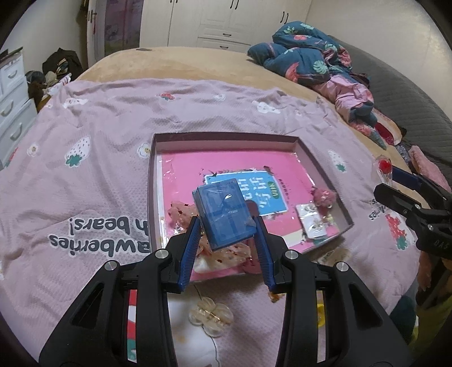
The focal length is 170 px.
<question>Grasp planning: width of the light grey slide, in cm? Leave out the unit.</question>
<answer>Not found.</answer>
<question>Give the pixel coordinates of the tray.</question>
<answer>152,181</answer>
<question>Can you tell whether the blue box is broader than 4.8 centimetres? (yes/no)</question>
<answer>No.</answer>
